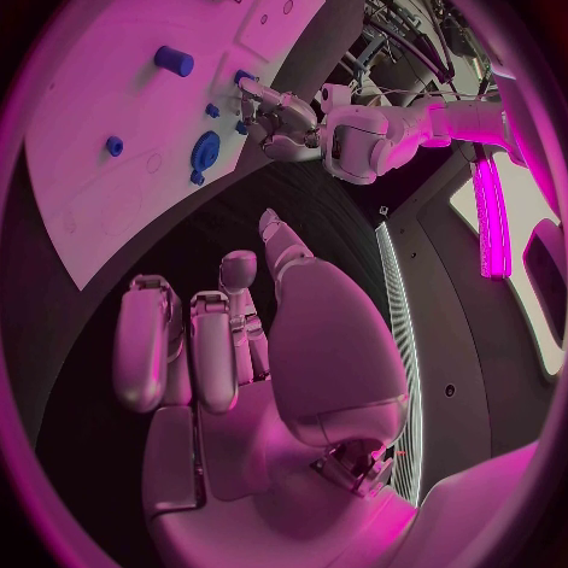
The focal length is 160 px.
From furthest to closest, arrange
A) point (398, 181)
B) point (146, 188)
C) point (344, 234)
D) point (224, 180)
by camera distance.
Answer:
1. point (398, 181)
2. point (344, 234)
3. point (224, 180)
4. point (146, 188)

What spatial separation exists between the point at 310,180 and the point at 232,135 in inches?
65.38

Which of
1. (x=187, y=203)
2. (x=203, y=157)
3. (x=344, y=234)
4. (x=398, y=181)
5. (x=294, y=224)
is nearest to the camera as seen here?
(x=203, y=157)

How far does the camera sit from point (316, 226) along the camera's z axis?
53.07 inches

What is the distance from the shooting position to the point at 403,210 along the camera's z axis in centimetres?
214.3

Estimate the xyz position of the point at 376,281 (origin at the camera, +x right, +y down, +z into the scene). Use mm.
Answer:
(1077, -23, 1710)

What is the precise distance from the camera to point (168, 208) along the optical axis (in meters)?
0.228

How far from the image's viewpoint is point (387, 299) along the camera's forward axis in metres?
1.726

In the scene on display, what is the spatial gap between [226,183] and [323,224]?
1171 mm

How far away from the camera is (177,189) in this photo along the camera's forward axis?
8.86 inches

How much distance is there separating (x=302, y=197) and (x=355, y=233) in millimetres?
857

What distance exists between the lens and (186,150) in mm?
184

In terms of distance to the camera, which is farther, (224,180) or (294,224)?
(294,224)

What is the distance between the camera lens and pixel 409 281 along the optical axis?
155.3 centimetres

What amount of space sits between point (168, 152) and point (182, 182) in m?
0.074

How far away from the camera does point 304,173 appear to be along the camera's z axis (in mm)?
1709

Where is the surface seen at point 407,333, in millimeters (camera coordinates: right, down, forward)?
(1221, 390, 1316)

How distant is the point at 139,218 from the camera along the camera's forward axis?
17.2 cm

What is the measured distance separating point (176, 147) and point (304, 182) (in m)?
1.622

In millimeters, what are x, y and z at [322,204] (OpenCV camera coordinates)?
(411, -675, 1619)

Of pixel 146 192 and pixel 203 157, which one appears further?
pixel 203 157

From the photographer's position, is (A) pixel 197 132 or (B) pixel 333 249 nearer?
(A) pixel 197 132

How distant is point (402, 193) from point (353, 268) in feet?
6.017
